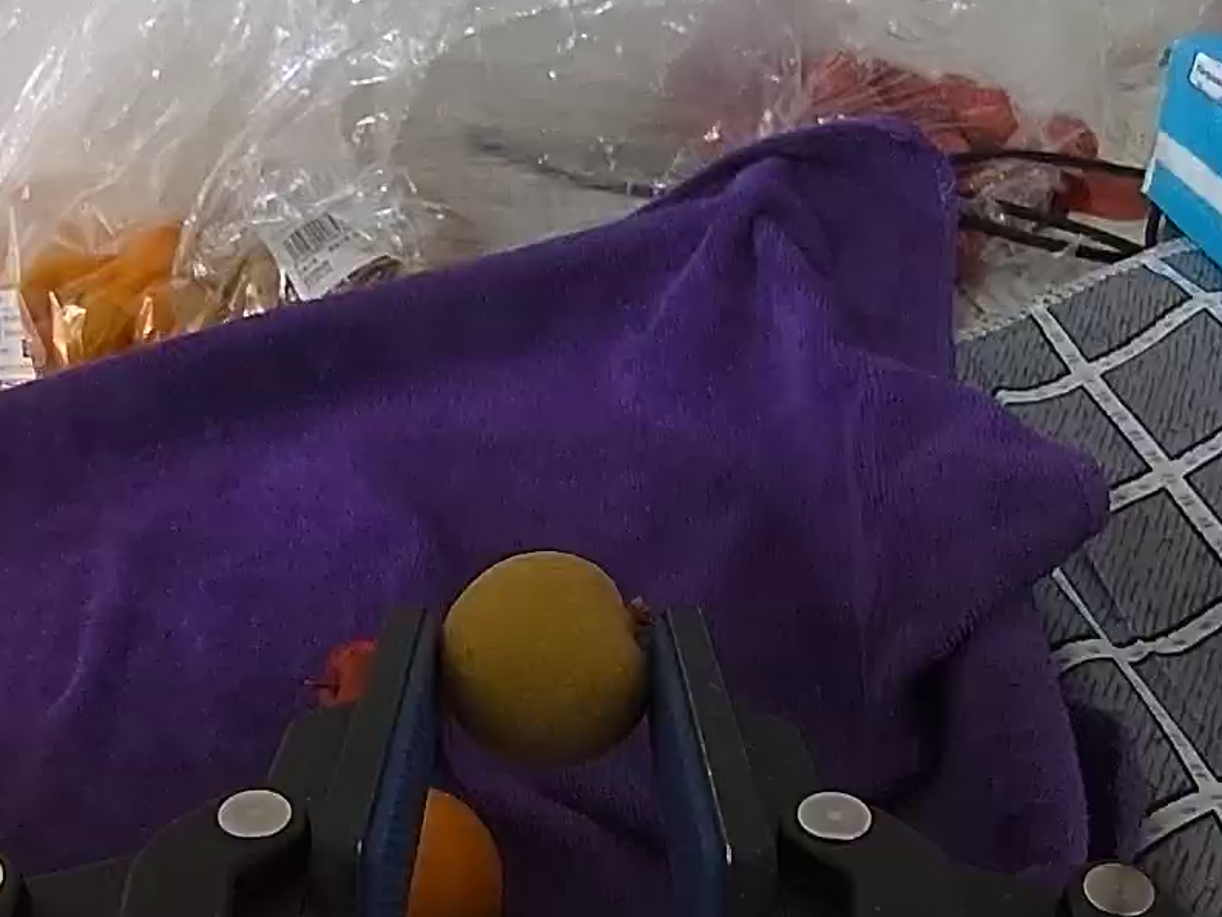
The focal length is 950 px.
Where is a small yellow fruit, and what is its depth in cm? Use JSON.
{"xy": [539, 641], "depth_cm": 11.3}
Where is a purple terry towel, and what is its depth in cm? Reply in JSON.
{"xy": [76, 599], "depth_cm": 24.1}
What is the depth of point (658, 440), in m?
0.237
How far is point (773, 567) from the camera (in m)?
0.197
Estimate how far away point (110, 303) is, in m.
0.334
